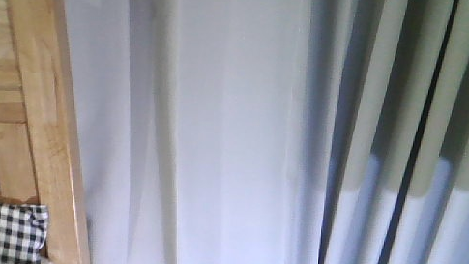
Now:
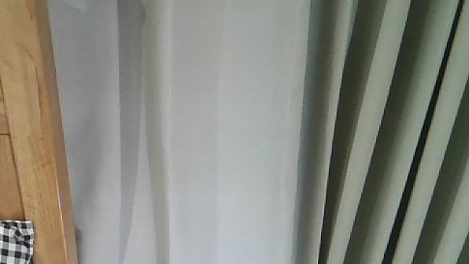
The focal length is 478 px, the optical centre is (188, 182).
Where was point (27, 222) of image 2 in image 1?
[42, 207]
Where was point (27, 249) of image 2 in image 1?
[41, 233]
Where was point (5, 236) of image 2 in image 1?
[21, 219]
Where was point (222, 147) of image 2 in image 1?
[228, 138]
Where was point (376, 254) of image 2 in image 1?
[375, 245]
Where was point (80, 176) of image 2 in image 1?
[92, 165]
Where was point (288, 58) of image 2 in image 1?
[291, 52]
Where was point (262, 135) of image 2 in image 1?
[266, 127]
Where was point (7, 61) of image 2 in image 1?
[26, 52]
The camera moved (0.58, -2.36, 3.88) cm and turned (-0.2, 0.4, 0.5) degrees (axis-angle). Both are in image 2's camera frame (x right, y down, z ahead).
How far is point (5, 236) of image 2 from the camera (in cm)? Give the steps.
In image 1: (21, 219)
Lens distortion: small
Without the rotation = (21, 219) rotated by (0.2, -0.4, -0.5) degrees = (18, 219)
Parallax in y = 219 - 236 = -17 px
Pixels from centre = 219 - 182 = 37 px
Depth = (focal length * move down - pixels from centre * move ahead) / parallax = (478 * (-2.36) - 37 * 3.88) / (-17) = (-1128.08 - 143.56) / (-17) = -1271.64 / (-17) = 74.8 cm
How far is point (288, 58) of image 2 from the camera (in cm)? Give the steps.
In image 1: (291, 52)
Lens distortion: small
Without the rotation = (291, 52) rotated by (0.2, -0.4, -0.5) degrees = (286, 50)
Parallax in y = 50 - 58 = -8 px, too small to triangulate
Depth by eye ≈ 76.7 cm
